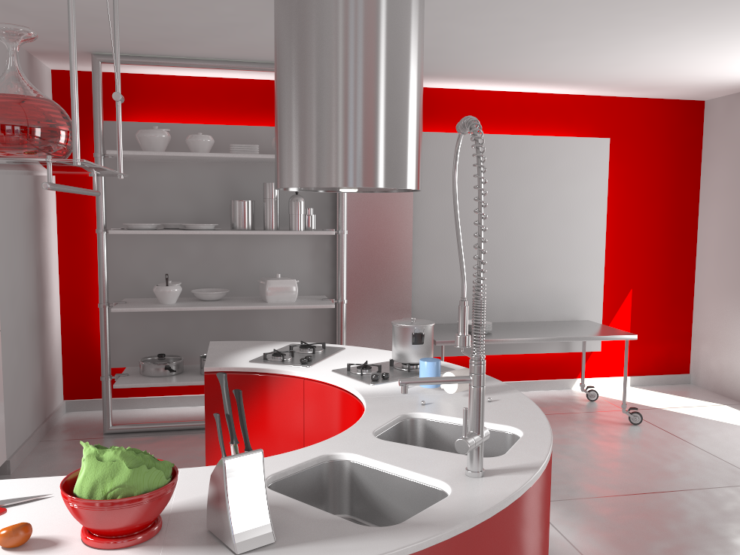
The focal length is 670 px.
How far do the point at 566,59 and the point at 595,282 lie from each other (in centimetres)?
198

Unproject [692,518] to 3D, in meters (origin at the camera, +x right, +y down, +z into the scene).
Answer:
(1.67, 1.24, 3.43)

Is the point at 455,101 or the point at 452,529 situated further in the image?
the point at 455,101

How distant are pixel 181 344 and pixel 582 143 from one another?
141 inches

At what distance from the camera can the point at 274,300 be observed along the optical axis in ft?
15.5

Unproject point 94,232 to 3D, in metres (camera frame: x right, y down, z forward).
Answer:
(-2.11, -0.35, 5.13)

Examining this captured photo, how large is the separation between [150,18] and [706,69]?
12.4 ft

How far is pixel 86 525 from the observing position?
1.31 metres

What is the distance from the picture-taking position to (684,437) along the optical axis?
4696 millimetres

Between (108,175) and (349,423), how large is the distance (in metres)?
1.45

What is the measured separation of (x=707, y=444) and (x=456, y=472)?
11.7 feet

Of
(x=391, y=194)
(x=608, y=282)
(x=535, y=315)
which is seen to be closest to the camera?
(x=391, y=194)

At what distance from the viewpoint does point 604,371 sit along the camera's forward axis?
6078 mm

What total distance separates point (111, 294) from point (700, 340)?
16.7 feet

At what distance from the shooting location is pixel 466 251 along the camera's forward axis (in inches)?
213

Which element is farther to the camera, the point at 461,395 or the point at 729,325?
the point at 729,325

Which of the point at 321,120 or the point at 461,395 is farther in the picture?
the point at 321,120

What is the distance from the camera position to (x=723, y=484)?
387 centimetres

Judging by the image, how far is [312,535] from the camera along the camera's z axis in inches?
54.3

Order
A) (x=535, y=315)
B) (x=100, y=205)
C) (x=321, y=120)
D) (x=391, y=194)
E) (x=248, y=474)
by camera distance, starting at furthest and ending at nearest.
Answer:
1. (x=535, y=315)
2. (x=391, y=194)
3. (x=100, y=205)
4. (x=321, y=120)
5. (x=248, y=474)

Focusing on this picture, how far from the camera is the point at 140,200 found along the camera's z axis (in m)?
4.89

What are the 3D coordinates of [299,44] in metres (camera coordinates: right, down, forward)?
(-0.28, -0.93, 2.65)

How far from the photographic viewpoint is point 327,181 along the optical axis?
2.65 m
